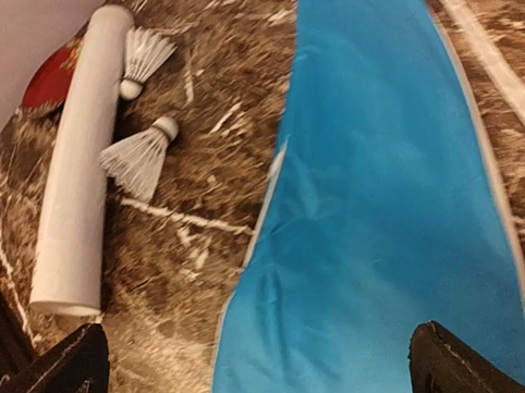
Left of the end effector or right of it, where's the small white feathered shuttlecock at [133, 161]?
left
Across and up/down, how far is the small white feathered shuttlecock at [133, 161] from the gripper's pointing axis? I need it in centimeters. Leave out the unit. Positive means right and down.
[-11.2, 5.2]
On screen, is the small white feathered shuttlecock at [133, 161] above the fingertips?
yes
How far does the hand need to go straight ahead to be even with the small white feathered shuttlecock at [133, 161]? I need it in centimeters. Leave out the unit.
22.4
